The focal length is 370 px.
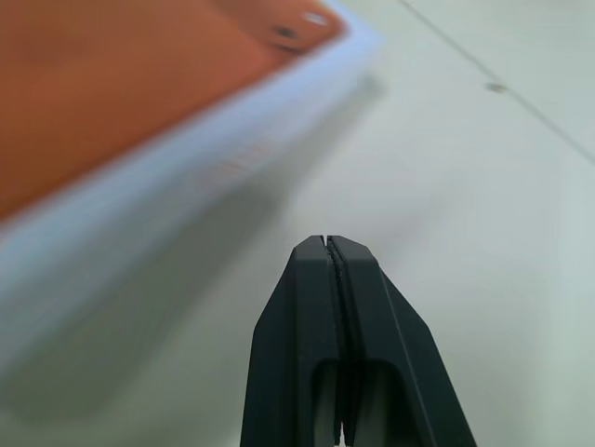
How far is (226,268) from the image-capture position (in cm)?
12.4

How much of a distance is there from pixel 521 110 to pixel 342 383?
0.733ft

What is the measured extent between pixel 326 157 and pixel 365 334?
0.356ft

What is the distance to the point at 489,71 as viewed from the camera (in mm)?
226

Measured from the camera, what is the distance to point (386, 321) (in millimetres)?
64

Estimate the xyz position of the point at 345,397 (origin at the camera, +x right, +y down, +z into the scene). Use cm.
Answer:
(0.9, 3.0, 6.3)

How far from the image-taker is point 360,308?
2.57 inches

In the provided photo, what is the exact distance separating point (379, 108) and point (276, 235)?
90 millimetres

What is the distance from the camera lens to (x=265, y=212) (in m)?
0.138

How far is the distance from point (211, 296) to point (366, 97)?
0.121 m

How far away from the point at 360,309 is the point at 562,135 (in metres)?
0.226

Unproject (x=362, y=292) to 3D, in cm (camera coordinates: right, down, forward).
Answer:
(1.3, 1.3, 6.9)

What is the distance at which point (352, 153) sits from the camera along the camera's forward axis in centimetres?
16.5

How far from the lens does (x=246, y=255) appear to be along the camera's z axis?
12.8 centimetres

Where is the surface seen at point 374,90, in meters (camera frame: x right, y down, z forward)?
(0.041, -0.066, 0.182)

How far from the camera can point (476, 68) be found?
223mm

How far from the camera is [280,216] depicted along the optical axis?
0.140 meters
